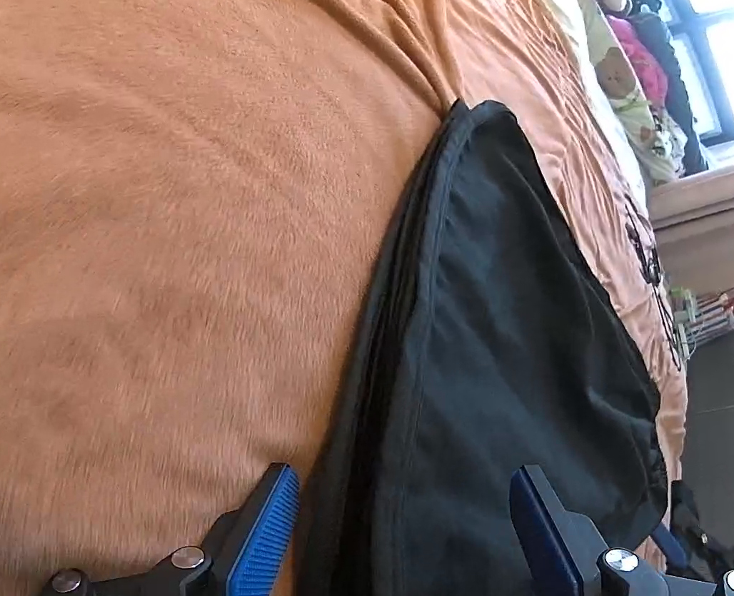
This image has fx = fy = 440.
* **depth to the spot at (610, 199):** 555 mm
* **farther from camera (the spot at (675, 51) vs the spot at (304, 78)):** the spot at (675, 51)
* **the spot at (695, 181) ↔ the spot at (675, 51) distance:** 572 mm
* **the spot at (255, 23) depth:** 153 mm
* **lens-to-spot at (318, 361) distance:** 142 mm
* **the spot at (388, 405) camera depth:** 126 mm
